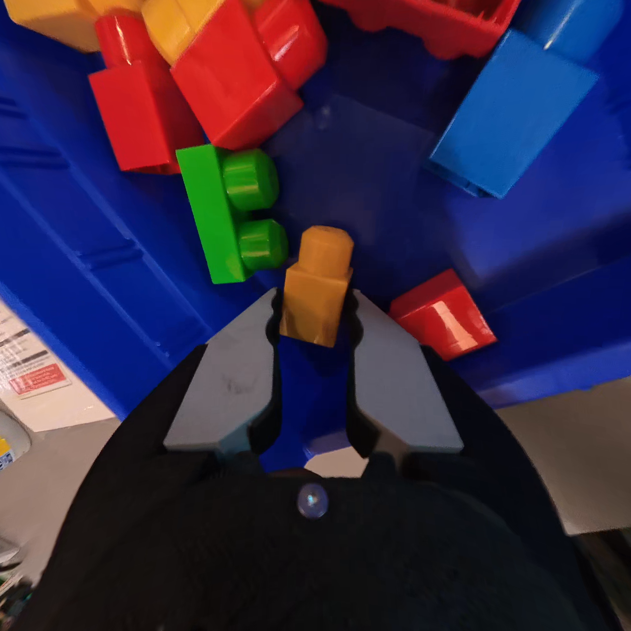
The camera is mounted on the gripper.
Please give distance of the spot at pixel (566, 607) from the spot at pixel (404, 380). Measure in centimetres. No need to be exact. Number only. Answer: 5
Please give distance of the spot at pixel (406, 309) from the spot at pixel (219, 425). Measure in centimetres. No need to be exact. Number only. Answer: 10
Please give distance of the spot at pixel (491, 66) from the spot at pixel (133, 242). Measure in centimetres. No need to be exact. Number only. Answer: 16
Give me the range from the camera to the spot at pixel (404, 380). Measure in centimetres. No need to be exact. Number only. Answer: 8
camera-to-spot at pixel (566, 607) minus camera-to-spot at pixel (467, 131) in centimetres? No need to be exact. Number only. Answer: -5
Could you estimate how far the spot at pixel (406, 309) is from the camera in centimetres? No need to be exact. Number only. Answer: 13
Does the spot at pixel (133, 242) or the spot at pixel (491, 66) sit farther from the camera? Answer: spot at pixel (133, 242)
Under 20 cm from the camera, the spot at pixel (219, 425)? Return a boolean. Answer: True
